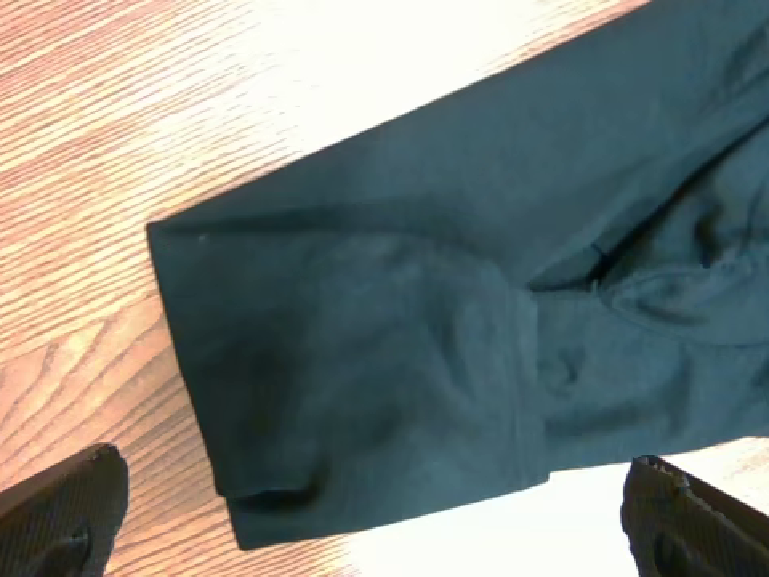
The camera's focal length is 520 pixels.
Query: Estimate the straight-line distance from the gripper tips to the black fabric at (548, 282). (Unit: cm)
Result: 22.7
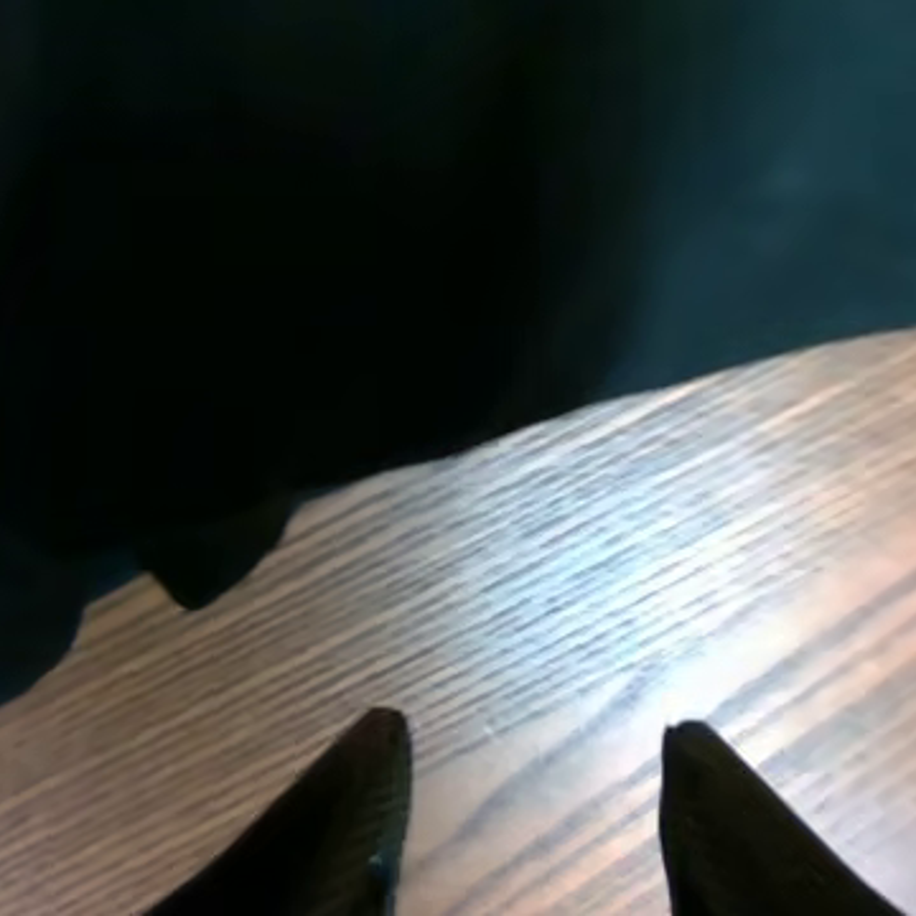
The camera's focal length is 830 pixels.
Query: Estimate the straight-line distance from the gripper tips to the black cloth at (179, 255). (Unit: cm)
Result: 8.2
